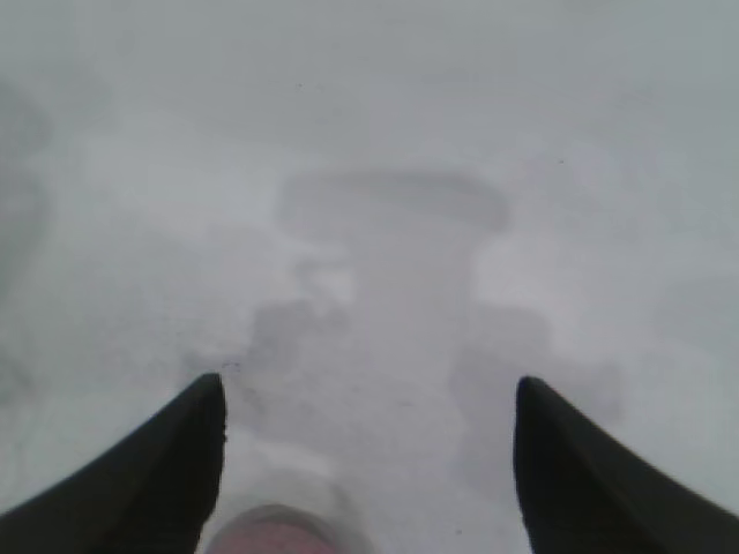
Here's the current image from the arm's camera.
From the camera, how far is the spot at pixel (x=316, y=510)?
22 centimetres.
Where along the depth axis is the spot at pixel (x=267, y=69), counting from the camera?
23 centimetres.
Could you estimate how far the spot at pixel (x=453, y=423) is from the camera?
21 centimetres.
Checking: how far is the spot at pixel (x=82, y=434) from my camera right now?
23 centimetres.
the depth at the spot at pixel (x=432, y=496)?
22 centimetres.
